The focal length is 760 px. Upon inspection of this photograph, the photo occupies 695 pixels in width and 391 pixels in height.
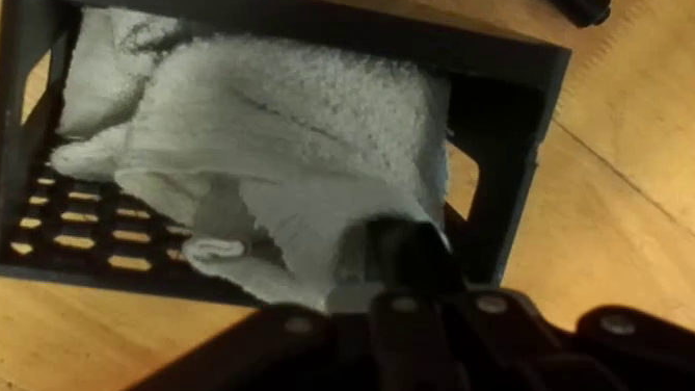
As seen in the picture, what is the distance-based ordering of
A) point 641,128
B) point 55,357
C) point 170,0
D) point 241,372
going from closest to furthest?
point 241,372
point 170,0
point 55,357
point 641,128

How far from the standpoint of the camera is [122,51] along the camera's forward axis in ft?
0.762

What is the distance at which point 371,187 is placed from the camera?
0.184 meters

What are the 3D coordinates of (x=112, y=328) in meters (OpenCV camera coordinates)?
(-0.104, 0.059, 0.331)

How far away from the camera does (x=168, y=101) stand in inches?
7.59

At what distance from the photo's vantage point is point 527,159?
19.8 cm

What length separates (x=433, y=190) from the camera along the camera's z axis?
0.668 ft

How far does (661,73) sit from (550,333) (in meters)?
0.261

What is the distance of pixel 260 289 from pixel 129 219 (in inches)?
2.25

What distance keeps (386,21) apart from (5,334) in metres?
0.236

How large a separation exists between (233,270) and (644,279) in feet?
0.879

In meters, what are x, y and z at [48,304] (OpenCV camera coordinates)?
(-0.130, 0.047, 0.320)

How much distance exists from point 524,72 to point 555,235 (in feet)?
0.639

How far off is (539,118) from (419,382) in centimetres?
10.9

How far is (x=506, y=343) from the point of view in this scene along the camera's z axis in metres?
0.120

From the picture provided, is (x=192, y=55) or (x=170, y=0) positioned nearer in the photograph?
(x=170, y=0)

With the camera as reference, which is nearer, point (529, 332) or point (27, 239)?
point (529, 332)

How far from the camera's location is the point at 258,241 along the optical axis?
7.40 inches

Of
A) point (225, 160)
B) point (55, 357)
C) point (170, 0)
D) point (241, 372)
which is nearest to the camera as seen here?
point (241, 372)

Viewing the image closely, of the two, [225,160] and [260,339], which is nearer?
[260,339]

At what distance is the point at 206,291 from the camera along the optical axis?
0.193 meters

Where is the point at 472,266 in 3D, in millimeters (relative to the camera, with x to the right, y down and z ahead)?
(34, 19, 215)

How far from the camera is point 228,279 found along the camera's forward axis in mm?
186
